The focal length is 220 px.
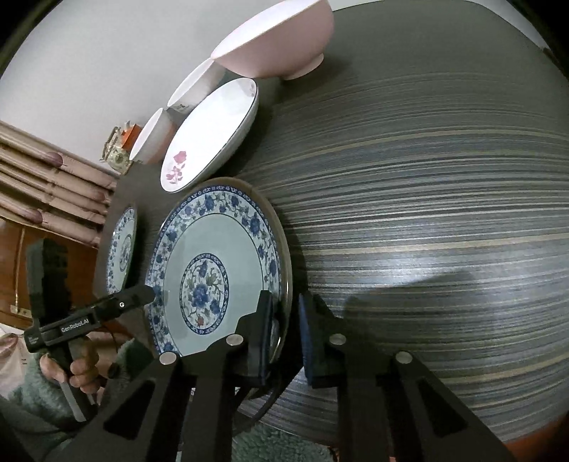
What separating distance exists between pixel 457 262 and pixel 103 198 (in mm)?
1256

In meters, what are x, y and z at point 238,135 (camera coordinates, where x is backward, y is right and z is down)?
(-0.171, -0.040, -0.090)

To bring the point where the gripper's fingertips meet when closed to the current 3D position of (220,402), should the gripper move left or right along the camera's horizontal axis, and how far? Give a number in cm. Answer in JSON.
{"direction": "left", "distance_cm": 1.9}

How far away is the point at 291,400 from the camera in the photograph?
0.112m

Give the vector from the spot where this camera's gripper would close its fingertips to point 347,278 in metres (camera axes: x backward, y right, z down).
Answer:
(0.012, 0.034, -0.015)

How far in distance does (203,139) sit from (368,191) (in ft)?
0.746

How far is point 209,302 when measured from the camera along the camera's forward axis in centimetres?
16.4

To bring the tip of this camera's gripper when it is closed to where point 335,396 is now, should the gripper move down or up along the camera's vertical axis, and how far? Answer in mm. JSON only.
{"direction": "down", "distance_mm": 53}

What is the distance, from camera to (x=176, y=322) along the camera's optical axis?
7.14 inches

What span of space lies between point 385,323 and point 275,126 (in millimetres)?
182

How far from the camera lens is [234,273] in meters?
0.156

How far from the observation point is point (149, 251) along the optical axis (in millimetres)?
265

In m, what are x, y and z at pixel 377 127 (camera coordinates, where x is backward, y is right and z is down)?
(-0.130, 0.065, -0.079)

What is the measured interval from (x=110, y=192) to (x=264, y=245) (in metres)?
1.165

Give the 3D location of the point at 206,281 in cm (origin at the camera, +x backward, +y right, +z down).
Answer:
(-17.2, -6.5, 3.4)

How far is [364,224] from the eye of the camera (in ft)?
0.394

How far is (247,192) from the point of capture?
15.1 cm

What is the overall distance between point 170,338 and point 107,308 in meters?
0.069

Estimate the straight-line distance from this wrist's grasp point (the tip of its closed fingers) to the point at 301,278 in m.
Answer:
0.016

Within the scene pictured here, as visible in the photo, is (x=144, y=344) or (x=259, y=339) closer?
(x=259, y=339)

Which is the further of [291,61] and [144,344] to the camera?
[144,344]

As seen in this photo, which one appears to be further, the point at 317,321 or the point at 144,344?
the point at 144,344

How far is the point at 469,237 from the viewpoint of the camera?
8.5 centimetres

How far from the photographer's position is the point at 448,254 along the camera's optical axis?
0.295 feet

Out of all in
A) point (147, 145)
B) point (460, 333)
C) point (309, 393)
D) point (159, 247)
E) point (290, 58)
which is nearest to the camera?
point (460, 333)

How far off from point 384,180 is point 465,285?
7.7 centimetres

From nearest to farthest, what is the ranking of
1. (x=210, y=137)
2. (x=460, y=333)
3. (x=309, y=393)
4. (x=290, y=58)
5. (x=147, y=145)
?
(x=460, y=333) < (x=309, y=393) < (x=290, y=58) < (x=210, y=137) < (x=147, y=145)
